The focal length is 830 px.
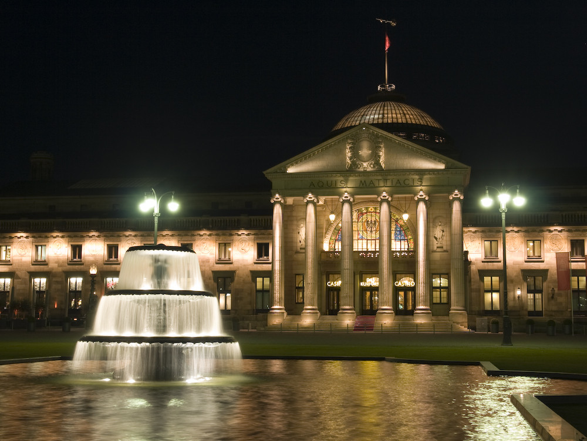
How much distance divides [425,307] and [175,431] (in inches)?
2302

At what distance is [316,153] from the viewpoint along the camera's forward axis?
74875mm

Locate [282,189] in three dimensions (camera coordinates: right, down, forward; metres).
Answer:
(-1.05, -2.83, 75.94)

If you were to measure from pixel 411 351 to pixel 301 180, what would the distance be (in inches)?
1537

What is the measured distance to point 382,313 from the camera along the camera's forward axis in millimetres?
71562

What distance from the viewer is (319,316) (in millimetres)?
75062

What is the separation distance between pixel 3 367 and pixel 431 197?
52.7m

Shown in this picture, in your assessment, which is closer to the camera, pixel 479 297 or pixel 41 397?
pixel 41 397

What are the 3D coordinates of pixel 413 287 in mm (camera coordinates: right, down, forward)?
(11418, 6337, 78625)

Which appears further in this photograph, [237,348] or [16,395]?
[237,348]

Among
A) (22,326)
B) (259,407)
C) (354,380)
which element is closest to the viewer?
(259,407)

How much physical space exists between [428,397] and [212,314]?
767 cm

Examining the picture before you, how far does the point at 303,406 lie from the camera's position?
18.4 metres

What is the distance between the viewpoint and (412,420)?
54.1ft

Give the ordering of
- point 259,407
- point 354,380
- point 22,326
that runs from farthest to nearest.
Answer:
1. point 22,326
2. point 354,380
3. point 259,407

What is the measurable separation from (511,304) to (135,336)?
200ft

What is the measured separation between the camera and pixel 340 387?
2192 centimetres

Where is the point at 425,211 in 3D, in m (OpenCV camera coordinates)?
(11.55, -0.75, 72.44)

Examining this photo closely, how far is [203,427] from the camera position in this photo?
50.6 ft

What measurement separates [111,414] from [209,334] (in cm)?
815

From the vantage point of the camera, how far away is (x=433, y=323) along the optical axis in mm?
69938

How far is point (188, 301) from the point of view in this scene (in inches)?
954
